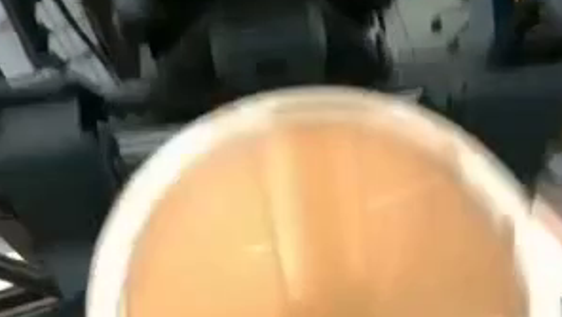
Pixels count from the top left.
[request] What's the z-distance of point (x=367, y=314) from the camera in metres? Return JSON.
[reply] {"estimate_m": 0.085}
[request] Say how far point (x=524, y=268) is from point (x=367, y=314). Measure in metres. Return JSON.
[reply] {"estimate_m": 0.022}
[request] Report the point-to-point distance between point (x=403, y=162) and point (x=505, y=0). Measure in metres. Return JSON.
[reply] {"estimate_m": 2.570}
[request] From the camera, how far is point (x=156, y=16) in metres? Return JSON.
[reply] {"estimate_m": 0.132}
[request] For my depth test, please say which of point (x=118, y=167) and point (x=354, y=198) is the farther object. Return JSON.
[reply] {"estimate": "point (x=118, y=167)"}
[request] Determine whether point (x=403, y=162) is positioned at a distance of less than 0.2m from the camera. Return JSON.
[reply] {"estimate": true}
